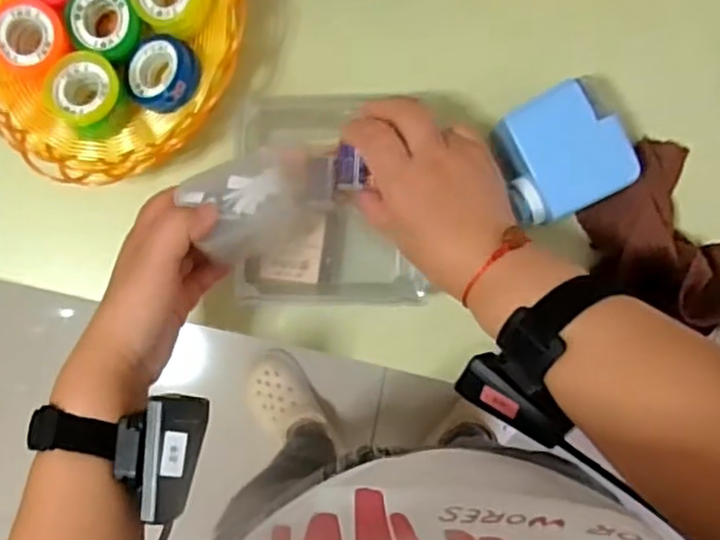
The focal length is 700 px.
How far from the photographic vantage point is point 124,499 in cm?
35.9

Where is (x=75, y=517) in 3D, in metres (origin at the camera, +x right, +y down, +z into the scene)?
(-0.151, 0.131, 0.341)

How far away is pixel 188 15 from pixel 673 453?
39.6 centimetres

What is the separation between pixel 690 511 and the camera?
1.100ft

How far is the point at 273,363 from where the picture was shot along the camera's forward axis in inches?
50.46

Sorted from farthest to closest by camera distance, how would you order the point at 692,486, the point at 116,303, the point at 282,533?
the point at 116,303
the point at 692,486
the point at 282,533

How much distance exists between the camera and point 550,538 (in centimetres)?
24.4

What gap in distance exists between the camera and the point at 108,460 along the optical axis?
1.185ft

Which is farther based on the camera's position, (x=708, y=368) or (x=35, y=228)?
(x=35, y=228)

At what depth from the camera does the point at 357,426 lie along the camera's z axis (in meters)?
1.301

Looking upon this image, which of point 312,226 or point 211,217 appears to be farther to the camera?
point 312,226

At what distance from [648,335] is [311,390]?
3.052 ft

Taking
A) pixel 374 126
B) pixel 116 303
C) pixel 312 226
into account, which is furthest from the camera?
pixel 312 226

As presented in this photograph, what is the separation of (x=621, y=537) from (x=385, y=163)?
0.265m

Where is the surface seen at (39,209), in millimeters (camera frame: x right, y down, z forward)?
(-272, -52, 562)

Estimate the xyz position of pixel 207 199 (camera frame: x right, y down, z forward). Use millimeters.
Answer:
(-93, -42, 414)

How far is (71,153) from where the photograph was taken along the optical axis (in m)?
0.494

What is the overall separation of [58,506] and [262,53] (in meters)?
0.360

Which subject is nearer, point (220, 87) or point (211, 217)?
point (211, 217)

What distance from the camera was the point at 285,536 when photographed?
0.882ft

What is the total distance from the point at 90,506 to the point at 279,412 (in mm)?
895

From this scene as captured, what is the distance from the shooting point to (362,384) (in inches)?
51.77

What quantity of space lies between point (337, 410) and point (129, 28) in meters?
0.937
